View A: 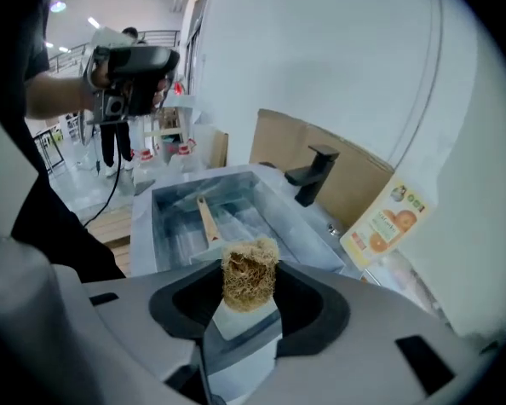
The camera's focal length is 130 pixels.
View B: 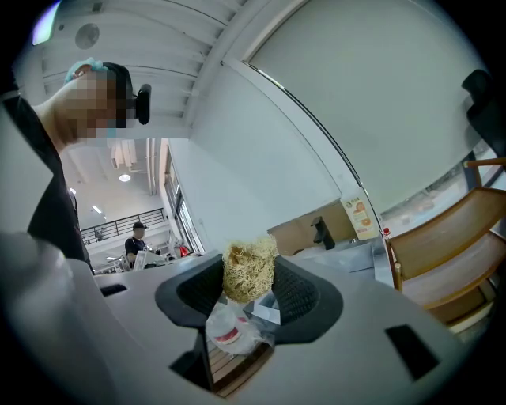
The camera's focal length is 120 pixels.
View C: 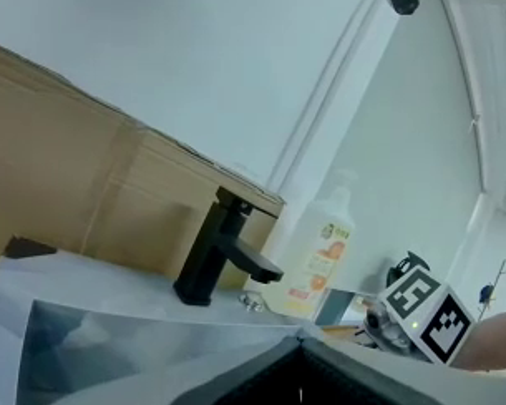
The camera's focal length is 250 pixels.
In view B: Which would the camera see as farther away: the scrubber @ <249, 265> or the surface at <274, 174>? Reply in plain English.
The surface at <274, 174> is more distant.
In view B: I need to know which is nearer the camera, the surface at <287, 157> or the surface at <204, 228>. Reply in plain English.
It looks like the surface at <287, 157> is nearer.
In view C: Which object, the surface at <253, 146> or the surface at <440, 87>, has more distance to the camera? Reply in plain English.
It would be the surface at <440, 87>.
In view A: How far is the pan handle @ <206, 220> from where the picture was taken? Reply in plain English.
Looks like 0.348 m.
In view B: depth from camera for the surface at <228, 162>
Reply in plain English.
It's roughly 1.140 m from the lens.
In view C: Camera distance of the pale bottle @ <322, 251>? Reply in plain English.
Its depth is about 0.433 m.
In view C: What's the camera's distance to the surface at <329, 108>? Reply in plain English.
Looks like 0.525 m.
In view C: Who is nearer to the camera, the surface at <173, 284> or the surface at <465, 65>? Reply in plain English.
Going with the surface at <173, 284>.
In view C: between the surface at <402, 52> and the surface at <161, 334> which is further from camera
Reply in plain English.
The surface at <402, 52>.
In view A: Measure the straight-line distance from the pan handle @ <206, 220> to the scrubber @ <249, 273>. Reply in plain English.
Straight line: 0.292 m.
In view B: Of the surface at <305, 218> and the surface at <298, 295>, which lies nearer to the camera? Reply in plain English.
The surface at <298, 295>, by the look of it.
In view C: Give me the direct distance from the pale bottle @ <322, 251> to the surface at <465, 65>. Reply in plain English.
Estimated: 2.191 m.
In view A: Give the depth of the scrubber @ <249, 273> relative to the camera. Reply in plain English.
0.086 m.
